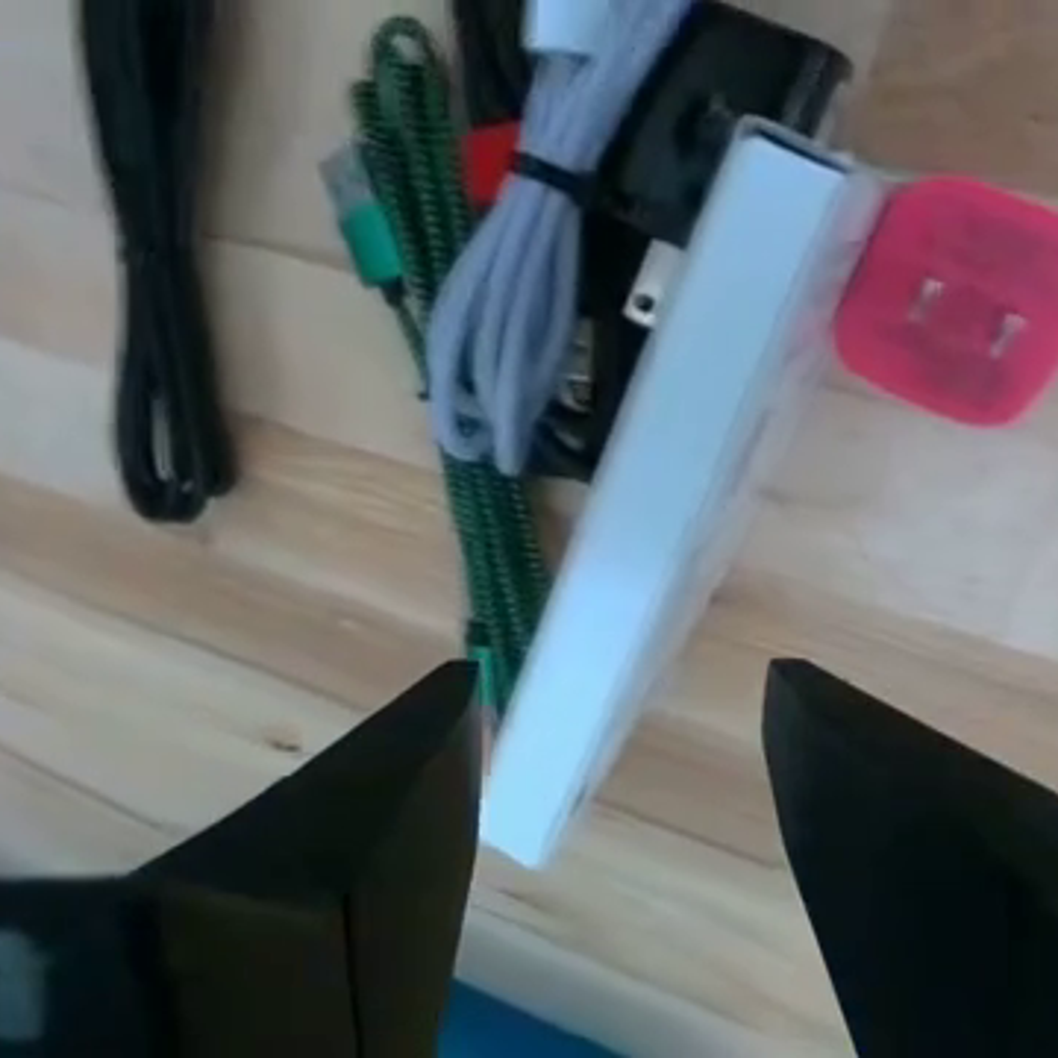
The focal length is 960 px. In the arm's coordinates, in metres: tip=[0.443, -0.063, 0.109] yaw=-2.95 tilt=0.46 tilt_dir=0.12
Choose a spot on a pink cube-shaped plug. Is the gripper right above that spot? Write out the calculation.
Pink cube-shaped plug: pixel (971, 263)
Spot straight below the gripper: (821, 479)
Error right in the picture ≈ 0.026 m
Error up in the picture ≈ 0.047 m
Picture right, in the arm's axes = (cos(yaw), sin(yaw)) = (cos(-2.95), sin(-2.95)) = (-0.982, -0.190)
Picture up, in the arm's axes = (-sin(yaw), cos(yaw)) = (0.190, -0.982)
Move = error right · picture right + error up · picture up = 0.026 · (-0.982, -0.190) + 0.047 · (0.190, -0.982) = (-0.017, -0.051) m
New position = tip + move = (0.443, -0.063) + (-0.017, -0.051) = (0.426, -0.114) m
Length of the move = √((-0.017)² + (-0.051)²) = 0.054 m
Lined up (within 0.02 m)? 0.054 ≥ 0.02, so no
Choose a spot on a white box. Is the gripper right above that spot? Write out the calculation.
White box: pixel (659, 483)
Spot straight below the gripper: (821, 479)
Error right in the picture ≈ -0.006 m
Error up in the picture ≈ 0.020 m
Picture right, in the arm's axes = (cos(yaw), sin(yaw)) = (cos(-2.95), sin(-2.95)) = (-0.982, -0.190)
Picture up, in the arm's axes = (-sin(yaw), cos(yaw)) = (0.190, -0.982)
Move = error right · picture right + error up · picture up = -0.006 · (-0.982, -0.190) + 0.020 · (0.190, -0.982) = (0.010, -0.019) m
New position = tip + move = (0.443, -0.063) + (0.010, -0.019) = (0.453, -0.082) m
Length of the move = √(0.010² + (-0.019)²) = 0.021 m
Lined up (within 0.02 m)? 0.021 ≥ 0.02, so no
